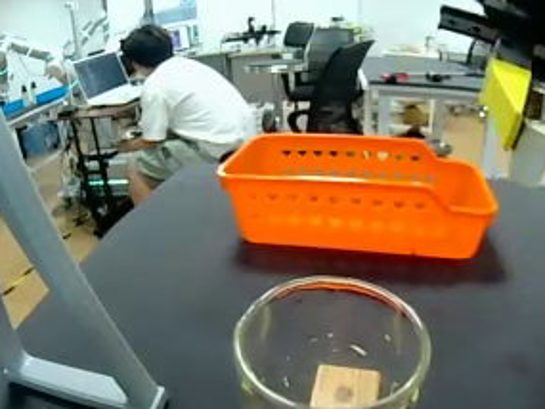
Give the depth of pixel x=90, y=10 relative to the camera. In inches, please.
Approximately 208.2 inches
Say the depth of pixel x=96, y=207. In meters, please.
Approximately 2.277 meters
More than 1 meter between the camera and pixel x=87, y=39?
Yes
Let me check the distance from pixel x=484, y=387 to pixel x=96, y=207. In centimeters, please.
Approximately 236.6 centimeters
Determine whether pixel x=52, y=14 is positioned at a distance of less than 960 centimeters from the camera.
Yes
